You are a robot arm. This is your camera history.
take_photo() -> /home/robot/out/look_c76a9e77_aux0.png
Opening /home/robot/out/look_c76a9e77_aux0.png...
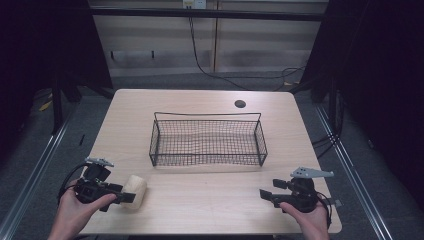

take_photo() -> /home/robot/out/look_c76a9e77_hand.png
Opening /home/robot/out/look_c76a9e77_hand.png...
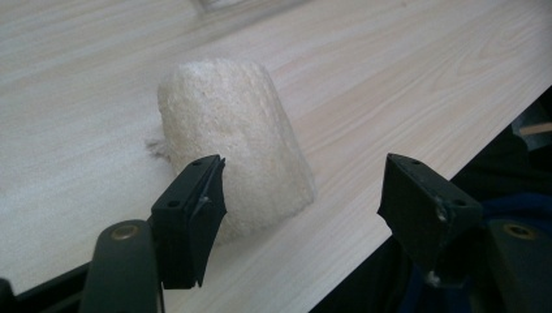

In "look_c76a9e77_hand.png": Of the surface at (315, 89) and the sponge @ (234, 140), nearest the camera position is the sponge @ (234, 140).
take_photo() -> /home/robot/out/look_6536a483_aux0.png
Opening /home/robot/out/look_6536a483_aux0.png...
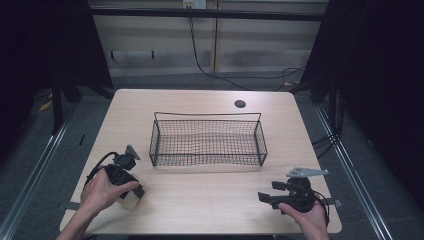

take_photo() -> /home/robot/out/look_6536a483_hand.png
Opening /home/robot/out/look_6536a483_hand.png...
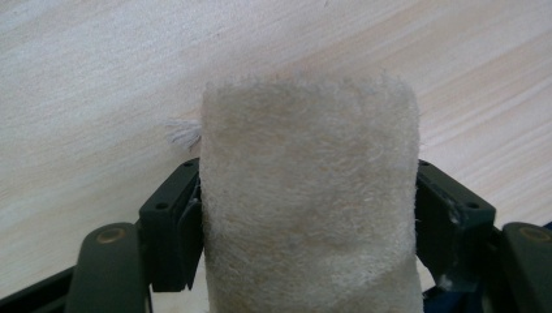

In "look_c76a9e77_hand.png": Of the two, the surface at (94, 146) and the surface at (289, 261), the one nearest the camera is the surface at (94, 146).
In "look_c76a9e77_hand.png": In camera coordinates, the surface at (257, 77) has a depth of 12.9 centimetres.
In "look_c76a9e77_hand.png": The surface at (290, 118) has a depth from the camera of 19.8 centimetres.
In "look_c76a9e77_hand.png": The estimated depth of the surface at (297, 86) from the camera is 20.4 centimetres.
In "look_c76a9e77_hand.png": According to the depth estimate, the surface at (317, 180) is 19.8 centimetres from the camera.
